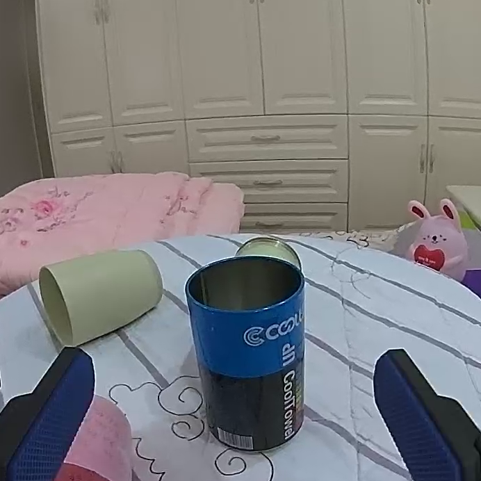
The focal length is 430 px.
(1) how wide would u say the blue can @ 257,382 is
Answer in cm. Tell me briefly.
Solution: It measures about 6.0 centimeters.
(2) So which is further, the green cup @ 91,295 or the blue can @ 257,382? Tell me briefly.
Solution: The green cup is more distant.
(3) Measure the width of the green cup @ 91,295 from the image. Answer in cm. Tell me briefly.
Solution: Around 7.2 centimeters, I'd say.
